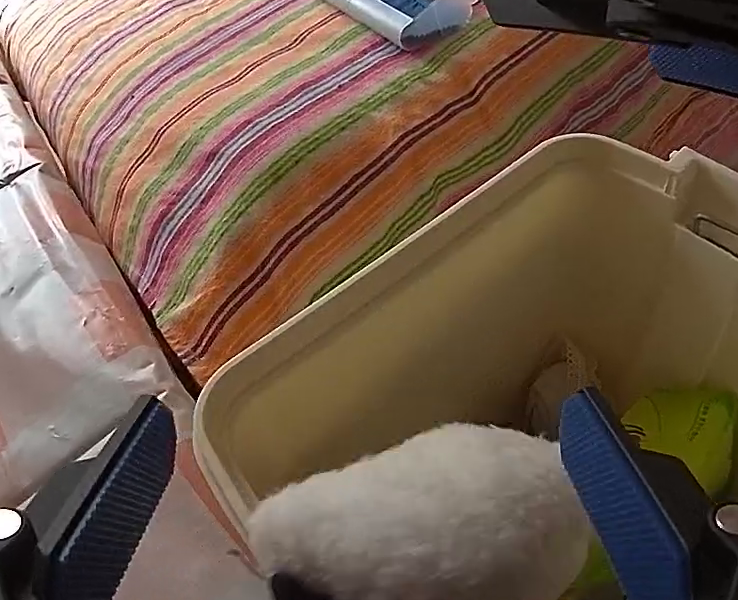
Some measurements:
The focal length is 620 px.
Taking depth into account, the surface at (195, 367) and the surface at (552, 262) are 17.1 centimetres apart.
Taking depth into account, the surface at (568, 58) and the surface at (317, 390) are 25.8 centimetres apart.
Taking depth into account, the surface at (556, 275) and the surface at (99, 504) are 24.1 centimetres apart.
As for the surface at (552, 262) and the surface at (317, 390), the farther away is the surface at (552, 262).
